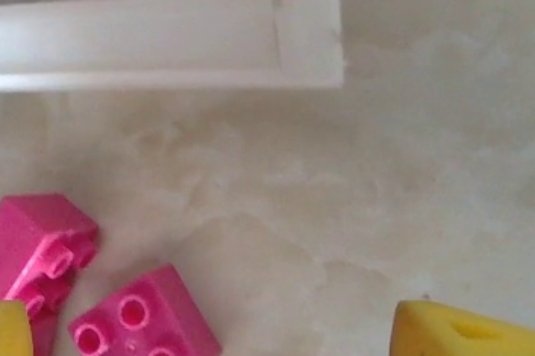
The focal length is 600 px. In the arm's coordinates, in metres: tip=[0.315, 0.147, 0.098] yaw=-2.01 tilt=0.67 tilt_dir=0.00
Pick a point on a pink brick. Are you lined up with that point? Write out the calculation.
Pink brick: at (144, 341)
Spot straight below the gripper: (304, 268)
Error right in the image ≈ -0.043 m
Error up in the image ≈ -0.020 m
Image right, in the arm's axes = (cos(yaw), sin(yaw)) = (cos(-2.01), sin(-2.01)) = (-0.425, -0.905)
Image up, in the arm's axes = (-sin(yaw), cos(yaw)) = (0.905, -0.425)
Move = error right · image right + error up · image up = -0.043 · (-0.425, -0.905) + (-0.020) · (0.905, -0.425) = (0.000, 0.047) m
New position = tip + move = (0.315, 0.147) + (0.000, 0.047) = (0.315, 0.194) m
Length of the move = √(0.000² + 0.047²) = 0.047 m
Lined up (within 0.02 m)? 0.047 ≥ 0.02, so no
